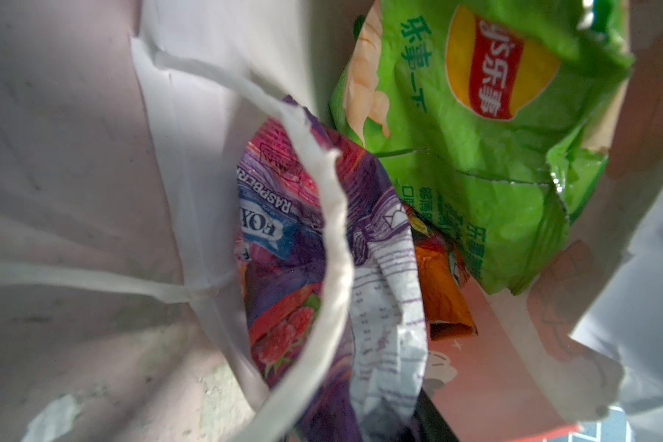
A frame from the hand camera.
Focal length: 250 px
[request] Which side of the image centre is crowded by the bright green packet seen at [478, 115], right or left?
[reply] right
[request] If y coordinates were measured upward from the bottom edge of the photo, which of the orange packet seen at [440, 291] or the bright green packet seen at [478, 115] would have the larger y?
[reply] the bright green packet
